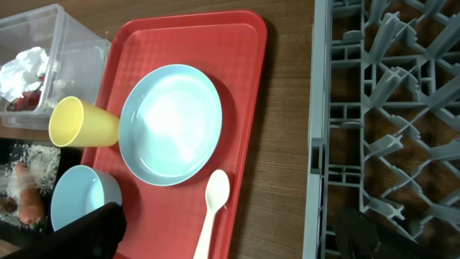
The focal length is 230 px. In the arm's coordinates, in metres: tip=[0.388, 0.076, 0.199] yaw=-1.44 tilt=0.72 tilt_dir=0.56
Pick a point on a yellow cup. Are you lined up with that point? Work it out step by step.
Yellow cup: at (83, 126)
Where the gripper would land, going straight down: (287, 192)
Gap right in the image: about -0.271 m
Gap up in the image: about 0.088 m
Image right, in the arm's axes = (cos(yaw), sin(yaw)) = (cos(-1.44), sin(-1.44)) = (0.130, -0.991)
Image up, in the arm's axes = (-sin(yaw), cos(yaw)) = (0.991, 0.130)
Move = gap right * image right + gap up * image up = -0.271 * (0.130, -0.991) + 0.088 * (0.991, 0.130) = (0.052, 0.280) m
New position = tip + move = (0.388, 0.076) + (0.052, 0.280) = (0.440, 0.356) m
Distance to move = sqrt(0.052^2 + 0.280^2) = 0.285 m
Lined up (within 0.02 m)? 0.285 >= 0.02, so no
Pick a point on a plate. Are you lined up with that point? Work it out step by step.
Plate: at (171, 114)
Where the gripper would land, going straight down: (287, 192)
Gap right in the image: about -0.174 m
Gap up in the image: about 0.116 m
Image right, in the arm's axes = (cos(yaw), sin(yaw)) = (cos(-1.44), sin(-1.44)) = (0.130, -0.991)
Image up, in the arm's axes = (-sin(yaw), cos(yaw)) = (0.991, 0.130)
Move = gap right * image right + gap up * image up = -0.174 * (0.130, -0.991) + 0.116 * (0.991, 0.130) = (0.092, 0.188) m
New position = tip + move = (0.388, 0.076) + (0.092, 0.188) = (0.480, 0.264) m
Distance to move = sqrt(0.092^2 + 0.188^2) = 0.209 m
Lined up (within 0.02 m)? 0.209 >= 0.02, so no
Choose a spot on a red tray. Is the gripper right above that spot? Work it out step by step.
Red tray: at (213, 42)
Where the gripper would land, going straight down: (287, 192)
Gap right in the image: about -0.103 m
Gap up in the image: about 0.226 m
Image right, in the arm's axes = (cos(yaw), sin(yaw)) = (cos(-1.44), sin(-1.44)) = (0.130, -0.991)
Image up, in the arm's axes = (-sin(yaw), cos(yaw)) = (0.991, 0.130)
Move = gap right * image right + gap up * image up = -0.103 * (0.130, -0.991) + 0.226 * (0.991, 0.130) = (0.211, 0.131) m
New position = tip + move = (0.388, 0.076) + (0.211, 0.131) = (0.599, 0.207) m
Distance to move = sqrt(0.211^2 + 0.131^2) = 0.248 m
Lined up (within 0.02 m)? 0.248 >= 0.02, so no
